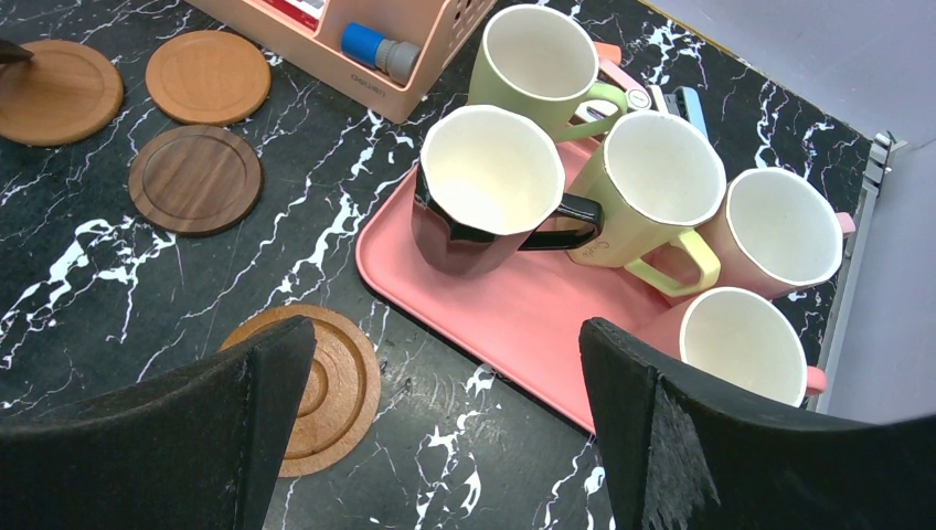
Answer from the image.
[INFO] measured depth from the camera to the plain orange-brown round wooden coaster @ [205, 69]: 377 mm.
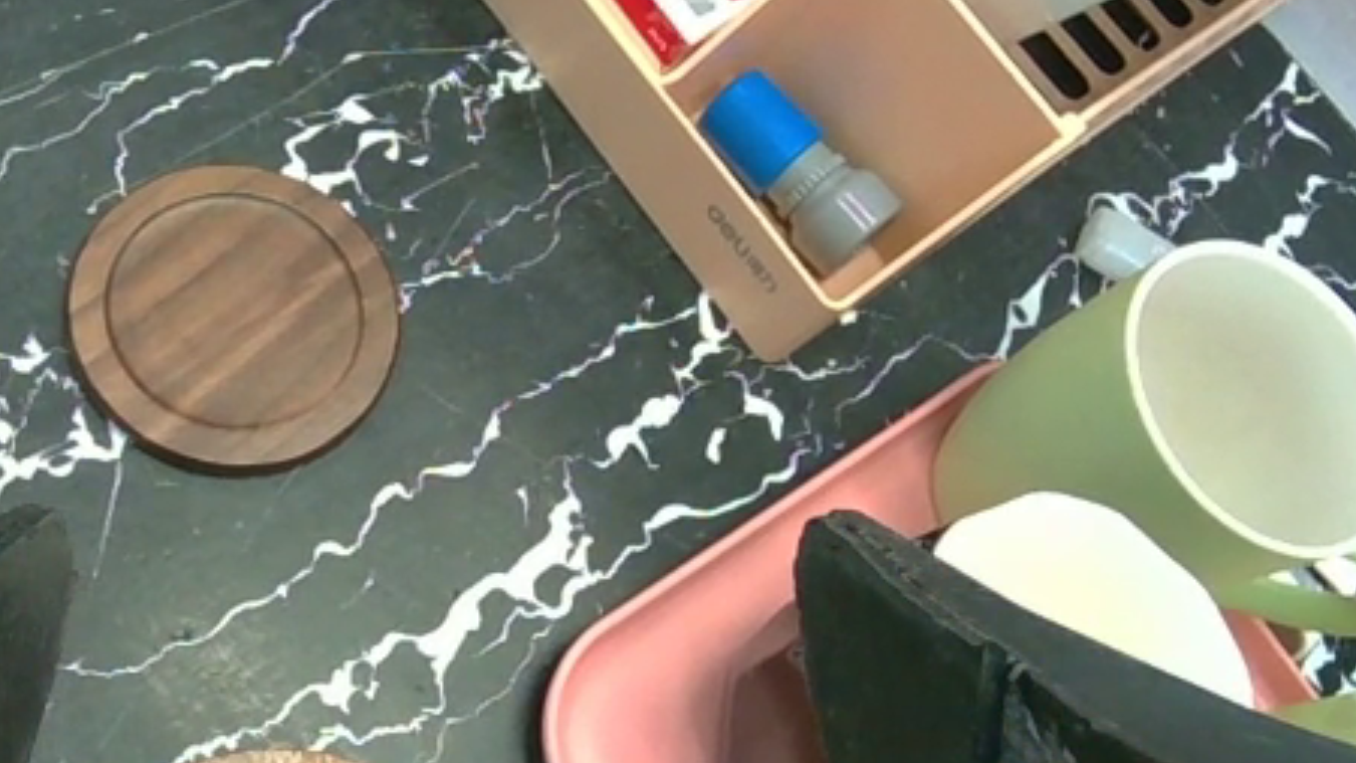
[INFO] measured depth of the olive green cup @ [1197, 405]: 343 mm.
